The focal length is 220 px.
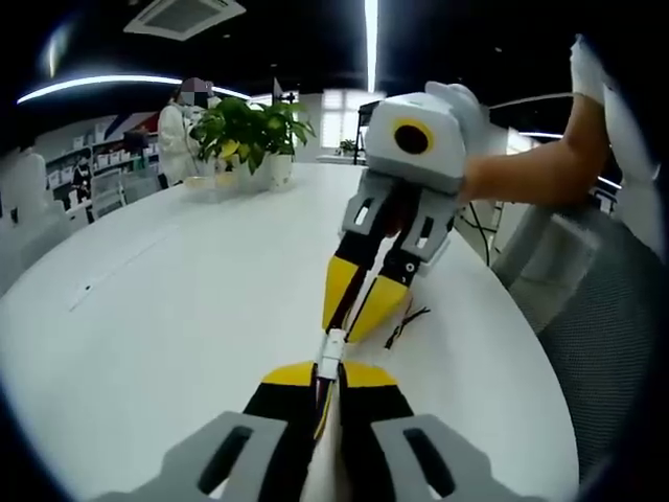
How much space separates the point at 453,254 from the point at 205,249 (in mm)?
384

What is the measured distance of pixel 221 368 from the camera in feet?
0.430

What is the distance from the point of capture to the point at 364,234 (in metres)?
0.152

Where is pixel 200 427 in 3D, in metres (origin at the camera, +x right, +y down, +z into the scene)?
(-0.081, 0.103, 0.087)

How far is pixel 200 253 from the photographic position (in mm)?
280

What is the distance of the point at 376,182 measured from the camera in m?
0.167

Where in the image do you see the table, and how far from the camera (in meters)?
[157,304], 0.176 meters

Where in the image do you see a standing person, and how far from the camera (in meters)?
(176,126), 0.959 meters

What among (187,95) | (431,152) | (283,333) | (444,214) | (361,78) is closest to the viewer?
(431,152)

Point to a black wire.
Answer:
[408,319]

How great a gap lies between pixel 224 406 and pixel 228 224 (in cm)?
34.5

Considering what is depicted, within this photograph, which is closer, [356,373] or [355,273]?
[356,373]

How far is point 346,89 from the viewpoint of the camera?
13.802ft

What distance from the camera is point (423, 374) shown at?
13.6cm

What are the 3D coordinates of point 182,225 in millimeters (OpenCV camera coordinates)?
(-312, -71, 380)

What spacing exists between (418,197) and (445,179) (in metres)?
0.030

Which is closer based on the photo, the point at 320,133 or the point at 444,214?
the point at 444,214

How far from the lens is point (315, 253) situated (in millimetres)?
295

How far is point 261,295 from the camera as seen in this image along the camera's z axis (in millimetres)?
211

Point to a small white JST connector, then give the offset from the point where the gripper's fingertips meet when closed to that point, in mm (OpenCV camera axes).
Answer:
[331, 354], offset (2, 7, 2)

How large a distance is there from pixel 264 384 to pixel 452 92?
0.698ft

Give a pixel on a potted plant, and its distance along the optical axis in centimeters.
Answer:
(251, 131), 50.9 centimeters
